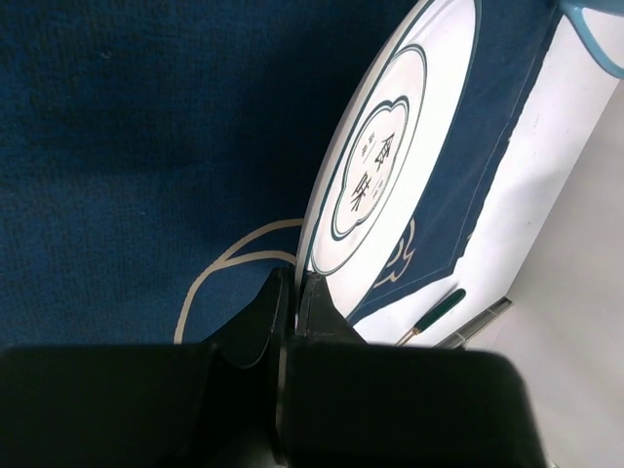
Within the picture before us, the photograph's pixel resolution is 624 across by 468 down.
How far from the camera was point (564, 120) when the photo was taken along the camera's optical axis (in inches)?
17.99

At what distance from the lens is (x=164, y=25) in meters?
0.131

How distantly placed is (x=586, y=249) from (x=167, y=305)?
730mm

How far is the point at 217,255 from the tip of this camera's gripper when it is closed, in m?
0.067

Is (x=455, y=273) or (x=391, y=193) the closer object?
(x=391, y=193)

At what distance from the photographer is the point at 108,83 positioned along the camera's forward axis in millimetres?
130

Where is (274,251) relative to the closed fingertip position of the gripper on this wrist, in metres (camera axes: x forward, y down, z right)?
(0.077, -0.009, -0.016)

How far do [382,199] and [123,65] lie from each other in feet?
0.480

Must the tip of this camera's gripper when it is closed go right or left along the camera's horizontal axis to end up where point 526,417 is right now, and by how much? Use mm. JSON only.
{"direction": "right", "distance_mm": 23}

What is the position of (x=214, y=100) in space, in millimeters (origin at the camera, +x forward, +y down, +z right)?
(157, -56, -40)

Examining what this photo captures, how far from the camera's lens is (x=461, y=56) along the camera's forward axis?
20.7cm

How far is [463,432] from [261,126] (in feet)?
0.547

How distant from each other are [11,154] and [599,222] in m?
0.785

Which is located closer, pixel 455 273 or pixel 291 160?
pixel 291 160

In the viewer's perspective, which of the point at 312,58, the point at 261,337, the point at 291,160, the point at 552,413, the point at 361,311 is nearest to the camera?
the point at 261,337

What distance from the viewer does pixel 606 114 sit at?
0.603m

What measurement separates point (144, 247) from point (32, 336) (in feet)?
0.185

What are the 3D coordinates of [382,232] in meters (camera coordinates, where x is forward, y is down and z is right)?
(0.252, -0.003, 0.046)

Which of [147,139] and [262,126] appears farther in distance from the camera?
[262,126]

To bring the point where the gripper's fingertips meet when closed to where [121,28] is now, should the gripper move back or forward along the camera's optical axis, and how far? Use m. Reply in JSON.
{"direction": "back", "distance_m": 0.026}

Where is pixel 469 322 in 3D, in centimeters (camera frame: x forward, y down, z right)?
(64.6, 14.3, 26.7)

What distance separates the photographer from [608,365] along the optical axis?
26.85 inches

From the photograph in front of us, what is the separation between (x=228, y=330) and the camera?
89 millimetres

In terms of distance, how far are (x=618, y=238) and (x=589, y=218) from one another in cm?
5.2

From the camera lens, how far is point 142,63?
13.3cm

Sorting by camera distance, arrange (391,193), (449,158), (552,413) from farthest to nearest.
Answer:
(552,413) > (449,158) > (391,193)

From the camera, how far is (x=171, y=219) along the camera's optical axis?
0.563 feet
